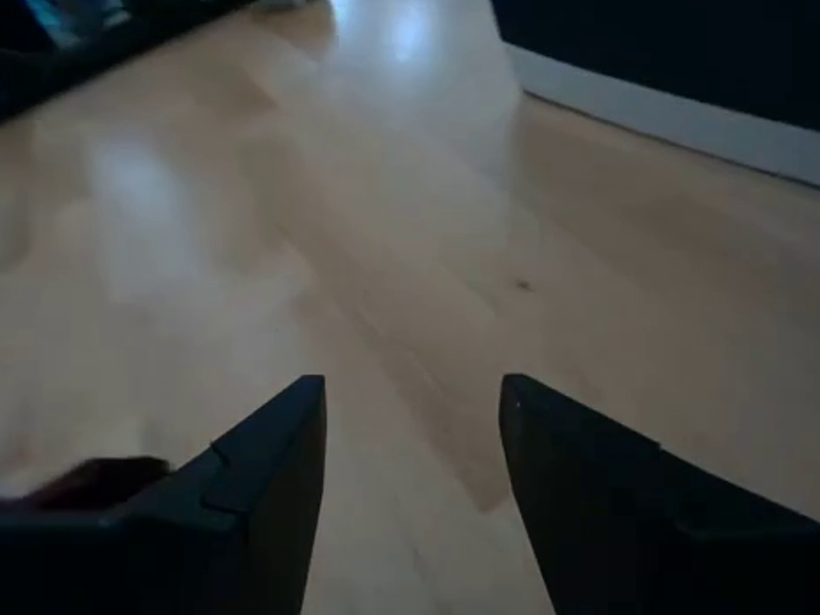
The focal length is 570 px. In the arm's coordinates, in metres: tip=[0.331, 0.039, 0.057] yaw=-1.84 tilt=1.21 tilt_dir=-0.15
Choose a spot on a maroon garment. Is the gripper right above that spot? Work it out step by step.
Maroon garment: at (53, 488)
Going straight down, the gripper lands at: (471, 534)
Offset right in the image ≈ -0.125 m
Offset up in the image ≈ 0.024 m
Image right, in the arm's axes = (cos(yaw), sin(yaw)) = (cos(-1.84), sin(-1.84)) = (-0.266, -0.964)
Image up, in the arm's axes = (-sin(yaw), cos(yaw)) = (0.964, -0.266)
Move = offset right × image right + offset up × image up = -0.125 × (-0.266, -0.964) + 0.024 × (0.964, -0.266) = (0.056, 0.114) m
Goal = tip + move = (0.331, 0.039) + (0.056, 0.114) = (0.387, 0.153) m
Length of the move = √(0.056² + 0.114²) = 0.127 m
Lined up (within 0.02 m)? 0.127 ≥ 0.02, so no
